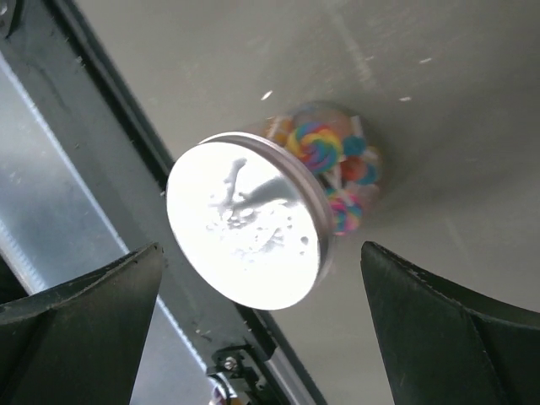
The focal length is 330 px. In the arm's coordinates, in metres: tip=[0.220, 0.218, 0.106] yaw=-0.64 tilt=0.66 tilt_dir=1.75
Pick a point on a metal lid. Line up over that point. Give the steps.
Metal lid: at (250, 213)
Spot straight below the gripper: (261, 250)
Offset right in the picture ~ 0.000 m
Offset up in the picture ~ 0.022 m
Picture right, in the arm's axes = (cos(yaw), sin(yaw)) = (cos(-0.64), sin(-0.64)) = (0.802, -0.597)
Picture up, in the arm's axes = (-sin(yaw), cos(yaw)) = (0.597, 0.802)
Move = offset right * picture right + offset up * picture up = 0.000 * (0.802, -0.597) + 0.022 * (0.597, 0.802) = (0.013, 0.018) m
Target = tip + move = (0.220, 0.218) + (0.013, 0.018) = (0.233, 0.236) m
Length of the move = sqrt(0.013**2 + 0.018**2) = 0.022 m
Lined up already (within 0.02 m)? 0.022 >= 0.02, so no
